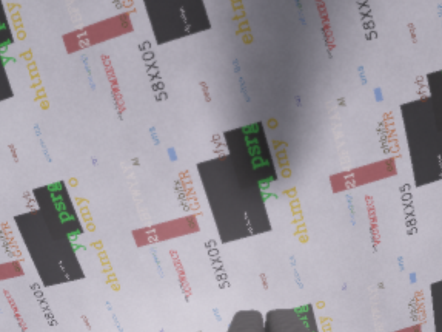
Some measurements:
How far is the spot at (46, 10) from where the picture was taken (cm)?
12.4 cm
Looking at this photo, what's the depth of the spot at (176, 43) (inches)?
5.0 in
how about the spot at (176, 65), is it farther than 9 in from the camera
No
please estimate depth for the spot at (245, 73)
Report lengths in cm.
12.8 cm
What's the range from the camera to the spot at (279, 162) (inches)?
5.3 in
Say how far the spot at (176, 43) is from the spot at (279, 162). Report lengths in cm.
4.1 cm
